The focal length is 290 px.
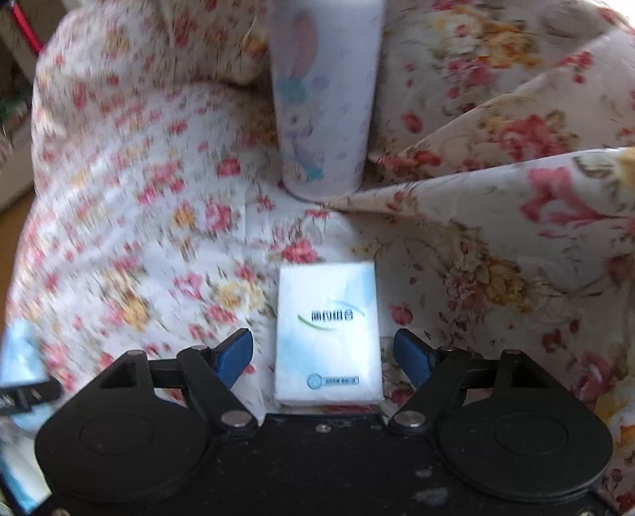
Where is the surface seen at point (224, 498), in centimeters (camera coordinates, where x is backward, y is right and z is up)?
(-3.5, -1.6, -3.9)

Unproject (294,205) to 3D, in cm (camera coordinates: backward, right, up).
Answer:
(-21.5, -2.2, 4.0)

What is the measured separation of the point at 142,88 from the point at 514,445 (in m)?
0.58

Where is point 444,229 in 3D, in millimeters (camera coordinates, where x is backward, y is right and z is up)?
(-146, 63, 16)

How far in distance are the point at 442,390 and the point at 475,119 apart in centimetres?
10.7

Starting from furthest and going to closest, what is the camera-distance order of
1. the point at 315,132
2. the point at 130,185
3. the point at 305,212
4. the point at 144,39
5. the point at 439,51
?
the point at 144,39 > the point at 130,185 > the point at 305,212 > the point at 315,132 > the point at 439,51

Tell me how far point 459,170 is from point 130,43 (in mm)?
517

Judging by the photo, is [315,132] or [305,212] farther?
[305,212]

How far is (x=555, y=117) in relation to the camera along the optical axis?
0.07 metres

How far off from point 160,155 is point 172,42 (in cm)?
23.4

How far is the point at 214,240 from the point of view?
0.21 m

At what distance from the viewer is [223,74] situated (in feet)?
1.11

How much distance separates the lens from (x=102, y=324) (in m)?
0.18

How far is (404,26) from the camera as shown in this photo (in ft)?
0.40

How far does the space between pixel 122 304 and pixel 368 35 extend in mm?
245

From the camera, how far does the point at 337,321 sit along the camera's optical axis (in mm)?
130

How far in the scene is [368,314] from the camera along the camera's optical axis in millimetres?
130

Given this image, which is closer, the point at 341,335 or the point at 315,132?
the point at 341,335

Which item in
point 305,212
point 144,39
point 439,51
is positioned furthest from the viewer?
point 144,39

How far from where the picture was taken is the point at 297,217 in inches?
8.11

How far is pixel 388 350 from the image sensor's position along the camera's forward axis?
6.41 inches

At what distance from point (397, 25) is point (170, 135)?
0.27 m

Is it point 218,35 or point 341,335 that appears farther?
point 218,35
